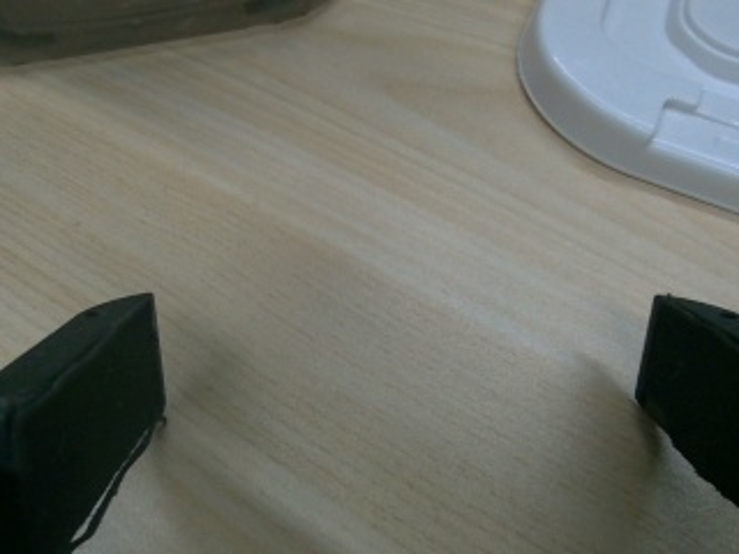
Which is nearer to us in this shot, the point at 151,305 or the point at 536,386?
the point at 151,305
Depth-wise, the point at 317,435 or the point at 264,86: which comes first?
the point at 317,435
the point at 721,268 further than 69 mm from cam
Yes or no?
yes
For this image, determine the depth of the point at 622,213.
about 121 mm
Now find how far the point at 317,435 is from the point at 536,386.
about 44 mm
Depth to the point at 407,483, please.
about 92 mm
